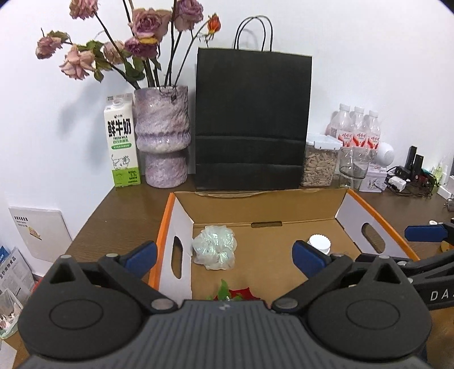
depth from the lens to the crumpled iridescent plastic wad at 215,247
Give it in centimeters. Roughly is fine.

27 cm.

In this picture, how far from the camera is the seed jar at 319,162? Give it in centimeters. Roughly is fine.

49 cm.

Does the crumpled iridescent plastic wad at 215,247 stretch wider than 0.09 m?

Nope.

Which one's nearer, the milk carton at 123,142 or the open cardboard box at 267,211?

The open cardboard box.

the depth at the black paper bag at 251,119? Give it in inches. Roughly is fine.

17 in.

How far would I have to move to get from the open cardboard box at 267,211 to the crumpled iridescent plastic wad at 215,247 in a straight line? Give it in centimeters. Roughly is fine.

14 cm.

